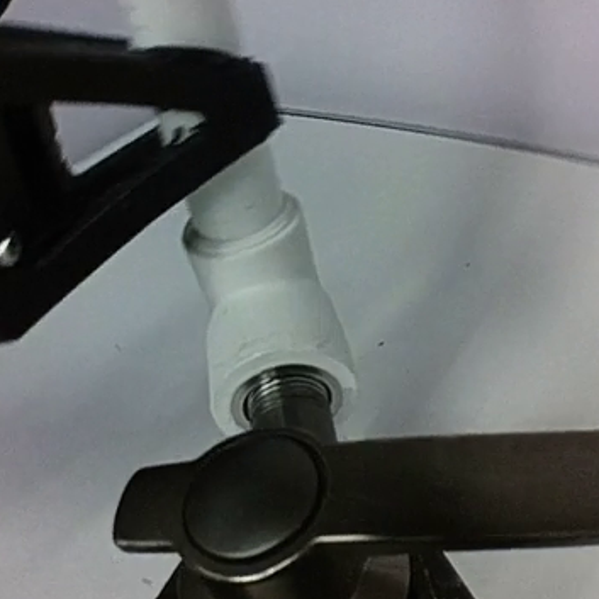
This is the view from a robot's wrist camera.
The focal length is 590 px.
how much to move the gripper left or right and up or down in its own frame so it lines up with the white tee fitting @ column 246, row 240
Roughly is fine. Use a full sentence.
The sideways and vertical offset from the gripper's axis to the white tee fitting @ column 246, row 240 is 2cm to the left and 3cm up.
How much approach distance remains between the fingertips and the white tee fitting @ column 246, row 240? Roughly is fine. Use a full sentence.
The approach depth from the fingertips to the white tee fitting @ column 246, row 240 is about 7cm.
